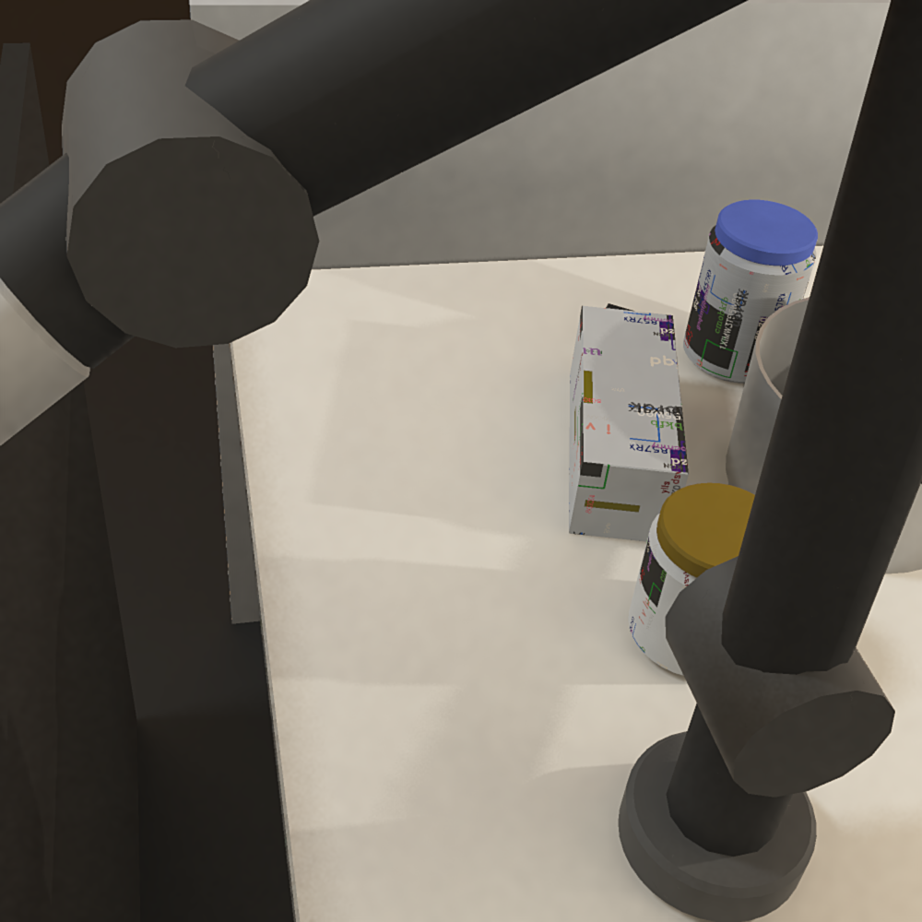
distance from camera to the jar @ <747, 282>?
approximately 1009 mm
distance from camera to the surface at <236, 814>?
approximately 1480 mm
distance from camera to the box @ <623, 423>?
approximately 913 mm
distance from camera to the surface at <599, 502>?
approximately 902 mm
distance from camera to the surface at <828, 737>?
approximately 603 mm
